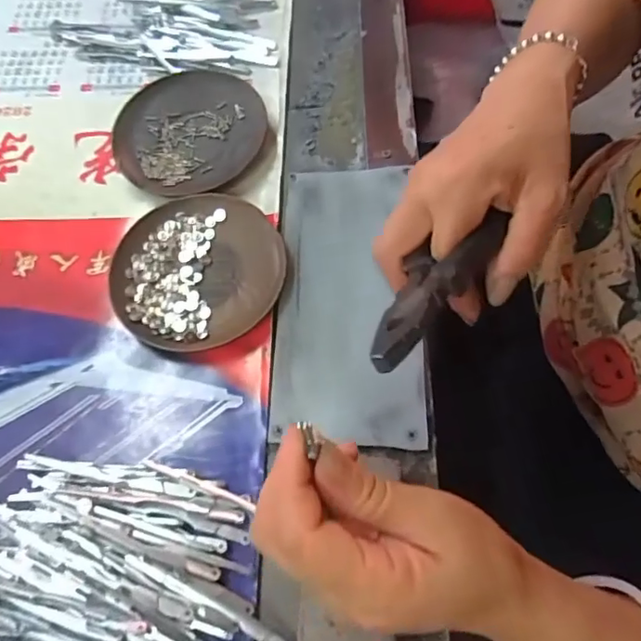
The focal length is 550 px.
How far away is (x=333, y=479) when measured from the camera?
20.7 cm

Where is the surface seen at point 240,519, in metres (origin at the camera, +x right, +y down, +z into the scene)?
(-0.045, 0.113, 0.309)

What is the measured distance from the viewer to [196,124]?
42.7 cm

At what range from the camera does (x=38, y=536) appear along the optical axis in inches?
11.37

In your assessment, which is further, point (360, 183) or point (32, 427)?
point (360, 183)

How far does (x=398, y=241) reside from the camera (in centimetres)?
28.2

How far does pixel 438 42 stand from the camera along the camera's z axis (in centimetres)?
116.4

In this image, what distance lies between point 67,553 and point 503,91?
0.337 m

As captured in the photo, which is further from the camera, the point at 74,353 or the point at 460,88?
the point at 460,88

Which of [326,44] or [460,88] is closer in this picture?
[326,44]

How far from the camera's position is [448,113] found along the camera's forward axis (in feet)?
3.667

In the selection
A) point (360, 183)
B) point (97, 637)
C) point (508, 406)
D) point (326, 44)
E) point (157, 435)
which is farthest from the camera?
point (508, 406)

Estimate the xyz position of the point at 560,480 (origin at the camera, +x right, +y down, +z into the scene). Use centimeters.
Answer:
(26.6, 17.7, 60.5)

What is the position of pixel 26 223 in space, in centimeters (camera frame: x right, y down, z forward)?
(-21.8, -7.2, 40.6)

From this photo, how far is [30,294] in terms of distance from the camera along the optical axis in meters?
0.385

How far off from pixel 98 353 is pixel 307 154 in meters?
0.209

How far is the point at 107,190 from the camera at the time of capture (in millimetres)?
413

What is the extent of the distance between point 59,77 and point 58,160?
0.092 metres

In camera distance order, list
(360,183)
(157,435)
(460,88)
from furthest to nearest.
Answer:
(460,88)
(360,183)
(157,435)

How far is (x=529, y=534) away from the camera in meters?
0.576

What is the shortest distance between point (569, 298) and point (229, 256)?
0.257 m

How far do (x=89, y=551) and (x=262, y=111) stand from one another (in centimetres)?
32.6

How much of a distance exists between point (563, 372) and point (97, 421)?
346mm
